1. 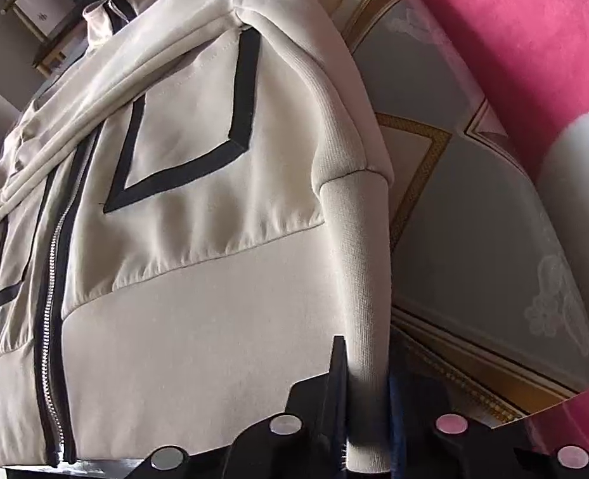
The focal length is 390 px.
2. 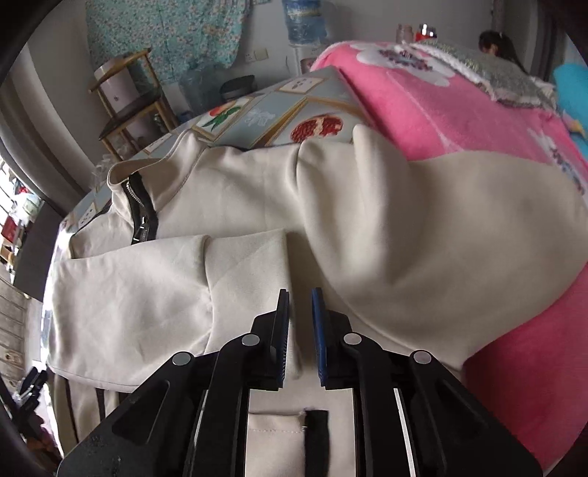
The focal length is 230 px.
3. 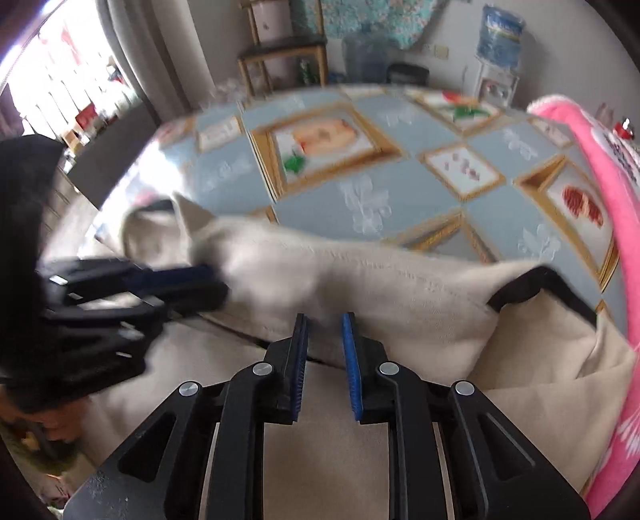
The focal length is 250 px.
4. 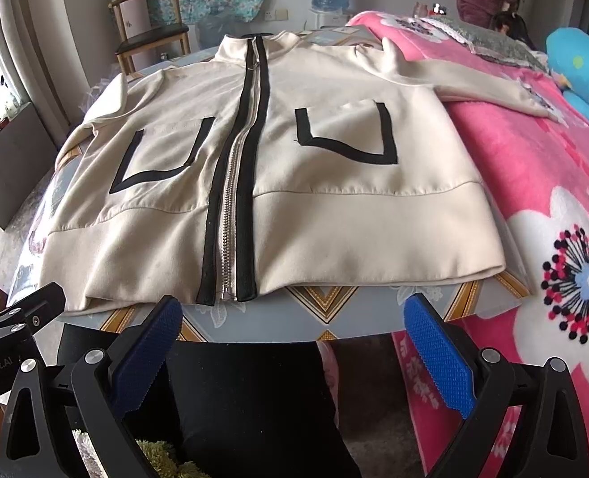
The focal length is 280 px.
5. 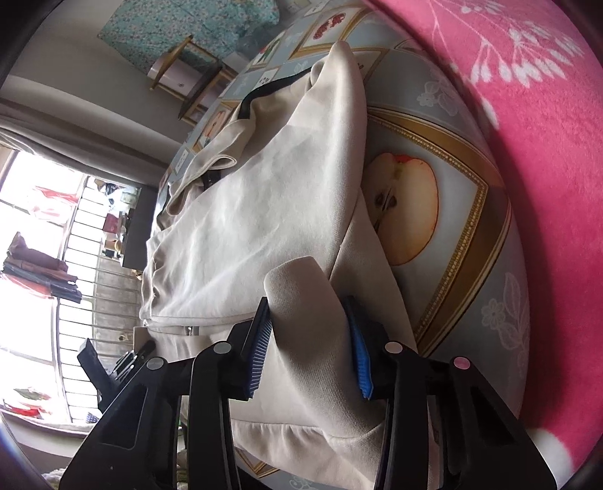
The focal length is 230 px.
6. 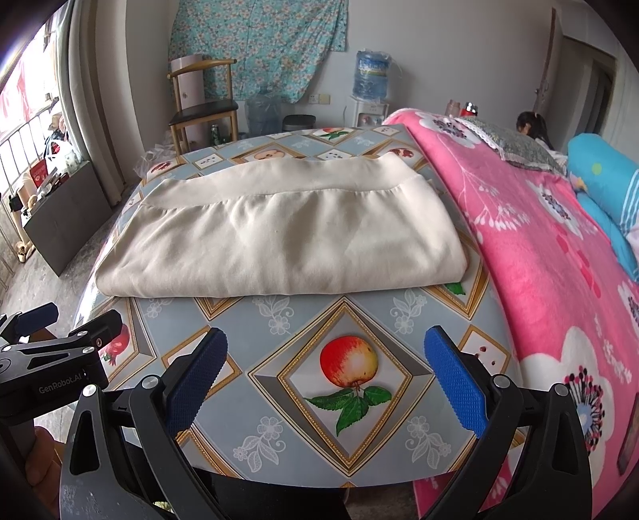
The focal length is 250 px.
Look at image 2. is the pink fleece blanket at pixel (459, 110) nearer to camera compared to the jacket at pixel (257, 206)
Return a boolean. false
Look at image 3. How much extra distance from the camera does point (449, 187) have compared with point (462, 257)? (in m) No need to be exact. Point (449, 187) is 0.03 m farther back.
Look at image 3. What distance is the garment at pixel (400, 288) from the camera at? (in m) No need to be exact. The camera is 0.11 m from the garment at pixel (400, 288).
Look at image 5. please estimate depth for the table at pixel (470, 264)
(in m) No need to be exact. That's 0.09 m.
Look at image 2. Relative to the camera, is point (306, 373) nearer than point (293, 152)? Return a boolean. true
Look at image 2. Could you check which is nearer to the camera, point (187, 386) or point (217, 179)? That would be point (187, 386).
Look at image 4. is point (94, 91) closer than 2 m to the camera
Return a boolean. true
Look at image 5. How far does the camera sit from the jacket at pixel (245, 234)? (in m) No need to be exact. Approximately 0.19 m.
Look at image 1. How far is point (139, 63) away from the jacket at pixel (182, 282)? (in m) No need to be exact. ~0.23 m
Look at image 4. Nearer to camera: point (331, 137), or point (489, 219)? point (489, 219)
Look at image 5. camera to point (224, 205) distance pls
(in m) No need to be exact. I'd say 0.23 m.
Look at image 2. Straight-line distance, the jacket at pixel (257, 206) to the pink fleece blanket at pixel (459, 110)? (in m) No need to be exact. That's roughly 0.31 m.
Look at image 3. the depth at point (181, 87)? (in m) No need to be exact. That's 1.04 m.
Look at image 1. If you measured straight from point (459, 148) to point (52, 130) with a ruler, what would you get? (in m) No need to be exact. It comes to 0.41 m.
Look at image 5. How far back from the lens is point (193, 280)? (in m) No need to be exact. 0.24 m.
